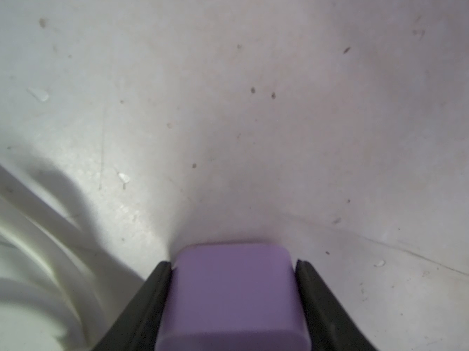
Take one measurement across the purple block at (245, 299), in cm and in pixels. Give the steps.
Physical span: about 4.5 cm
Opposite edges: (167, 299), (299, 299)
Span in pixels = 299 - 167 = 132 px
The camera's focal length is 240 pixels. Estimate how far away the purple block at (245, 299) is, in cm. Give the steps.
Distance = focal length * physical span / span in pixels = 240 * 4.5 / 132 = 8.2 cm
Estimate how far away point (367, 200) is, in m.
0.103
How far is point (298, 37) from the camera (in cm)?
7.4
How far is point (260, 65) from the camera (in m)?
0.075
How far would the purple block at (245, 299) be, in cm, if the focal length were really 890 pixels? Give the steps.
Distance = focal length * physical span / span in pixels = 890 * 4.5 / 132 = 30.3 cm
